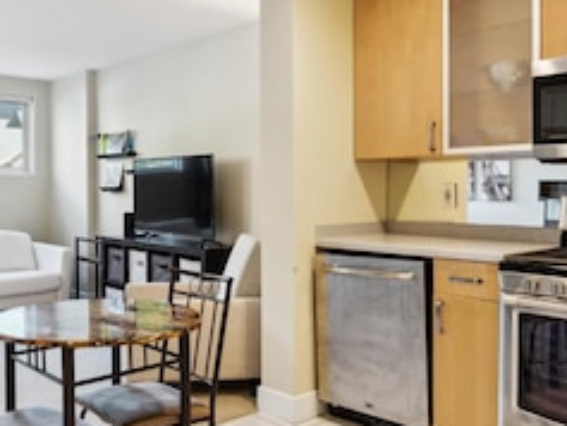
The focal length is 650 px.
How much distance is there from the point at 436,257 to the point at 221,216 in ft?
8.29

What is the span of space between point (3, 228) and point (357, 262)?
4893 mm

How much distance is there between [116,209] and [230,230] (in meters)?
1.75

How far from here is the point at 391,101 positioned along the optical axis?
370 cm

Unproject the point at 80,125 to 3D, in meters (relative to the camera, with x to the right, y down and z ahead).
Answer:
(-2.23, -0.95, 6.77)

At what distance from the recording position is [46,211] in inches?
287

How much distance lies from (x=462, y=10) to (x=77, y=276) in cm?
471

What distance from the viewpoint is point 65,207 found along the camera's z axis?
7052 mm

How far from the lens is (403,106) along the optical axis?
12.0 feet

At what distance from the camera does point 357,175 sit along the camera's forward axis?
3.92 metres

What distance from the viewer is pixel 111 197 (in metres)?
6.62

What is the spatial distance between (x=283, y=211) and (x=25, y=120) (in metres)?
4.74

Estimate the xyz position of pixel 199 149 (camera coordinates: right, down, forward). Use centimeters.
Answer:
(-76, -56, 561)

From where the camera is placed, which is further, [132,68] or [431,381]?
[132,68]

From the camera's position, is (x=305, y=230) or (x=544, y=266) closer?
(x=544, y=266)

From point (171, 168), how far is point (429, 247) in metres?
2.78

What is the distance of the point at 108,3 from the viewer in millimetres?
4375

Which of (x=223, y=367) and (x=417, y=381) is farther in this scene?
(x=223, y=367)

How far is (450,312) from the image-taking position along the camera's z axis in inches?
126

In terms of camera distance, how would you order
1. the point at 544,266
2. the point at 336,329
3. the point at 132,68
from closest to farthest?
the point at 544,266 → the point at 336,329 → the point at 132,68

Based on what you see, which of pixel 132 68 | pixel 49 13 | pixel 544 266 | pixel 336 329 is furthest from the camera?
pixel 132 68

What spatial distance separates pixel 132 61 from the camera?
623 cm

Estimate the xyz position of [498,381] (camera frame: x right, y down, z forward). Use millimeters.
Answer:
(868, 707, 3061)
